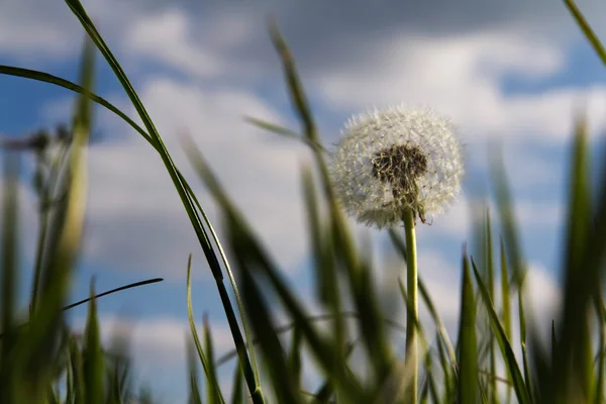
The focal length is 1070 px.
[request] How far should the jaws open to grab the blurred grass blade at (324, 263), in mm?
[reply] 7 mm
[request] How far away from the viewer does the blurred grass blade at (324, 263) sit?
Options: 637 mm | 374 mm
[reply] 374 mm
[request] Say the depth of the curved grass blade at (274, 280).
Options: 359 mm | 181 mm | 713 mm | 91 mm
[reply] 359 mm
